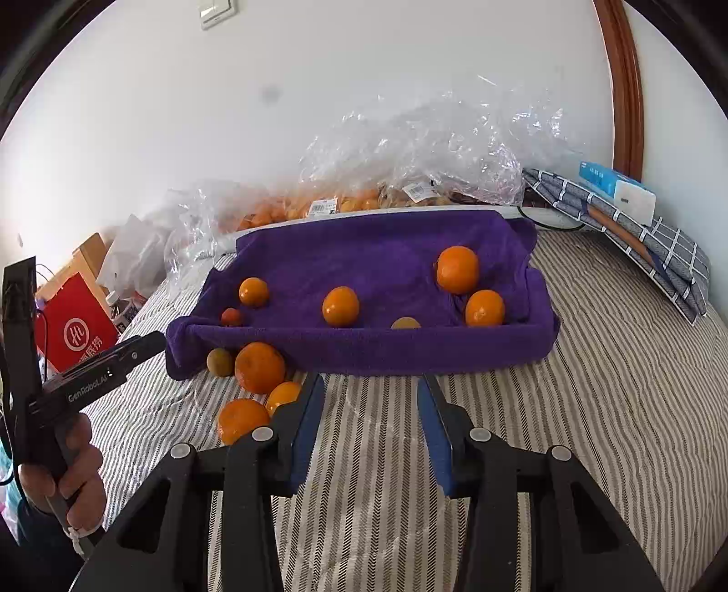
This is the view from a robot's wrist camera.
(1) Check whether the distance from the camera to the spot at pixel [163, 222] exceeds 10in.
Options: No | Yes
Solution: Yes
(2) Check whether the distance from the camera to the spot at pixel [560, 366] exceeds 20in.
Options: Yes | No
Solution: No
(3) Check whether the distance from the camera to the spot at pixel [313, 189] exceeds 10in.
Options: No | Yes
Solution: Yes
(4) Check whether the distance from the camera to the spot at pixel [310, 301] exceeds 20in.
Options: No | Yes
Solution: No
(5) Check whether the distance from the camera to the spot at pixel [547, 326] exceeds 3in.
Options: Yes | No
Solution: Yes
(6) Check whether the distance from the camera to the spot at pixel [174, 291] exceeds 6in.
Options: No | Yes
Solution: Yes
